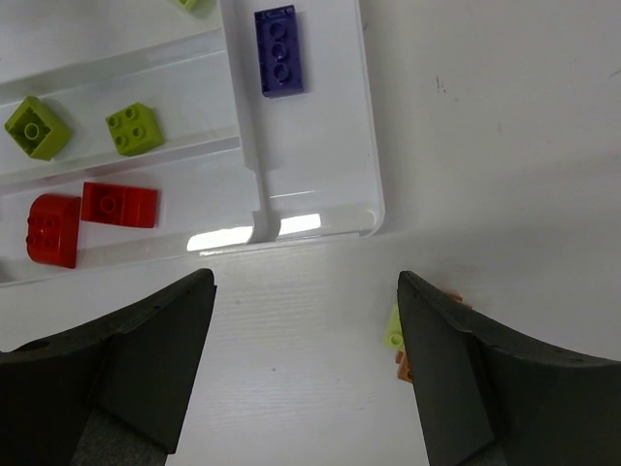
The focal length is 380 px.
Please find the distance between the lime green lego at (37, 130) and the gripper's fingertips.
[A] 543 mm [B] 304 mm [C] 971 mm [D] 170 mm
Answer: B
